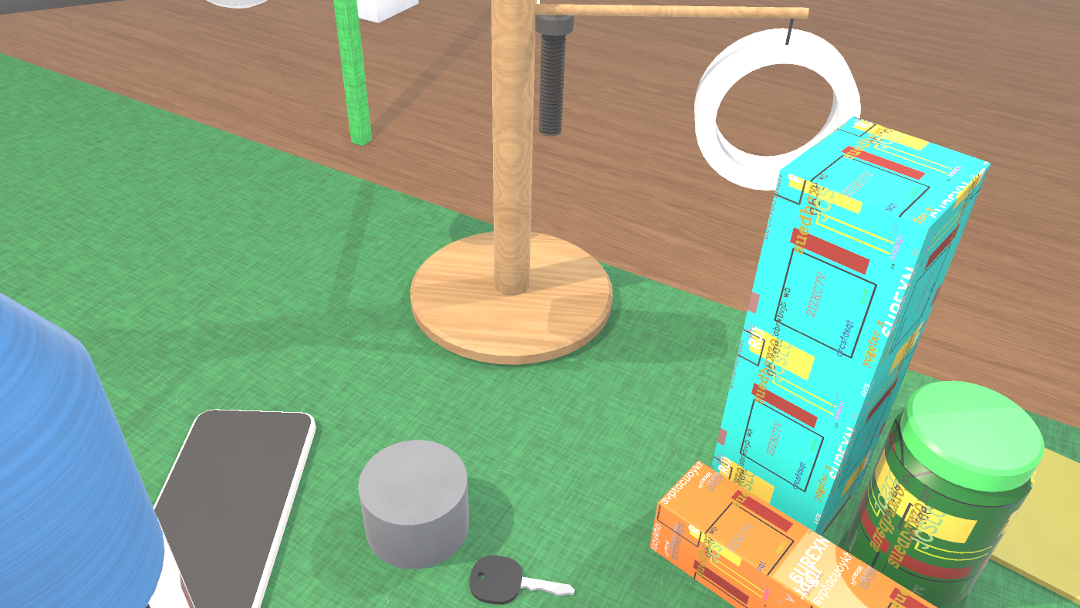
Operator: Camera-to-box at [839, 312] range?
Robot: The box at [839, 312] sits about 38.1 cm away.
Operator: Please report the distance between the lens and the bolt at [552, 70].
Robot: Roughly 68.1 cm.
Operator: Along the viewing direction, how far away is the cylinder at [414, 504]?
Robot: About 44.7 cm.
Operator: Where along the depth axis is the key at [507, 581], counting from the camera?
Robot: Looks like 45.4 cm.
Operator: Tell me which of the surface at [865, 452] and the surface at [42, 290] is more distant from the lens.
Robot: The surface at [42, 290] is farther.
